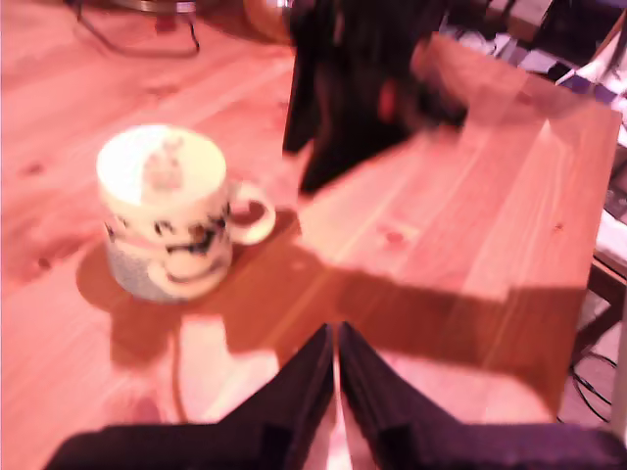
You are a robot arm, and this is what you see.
Q1. Estimate the camera's range to the cup. In millimeters, please. Just the number.
A1. 244

Q2. I need to know: is the point at (x=477, y=70) over 1000 mm from the camera?
A2. No

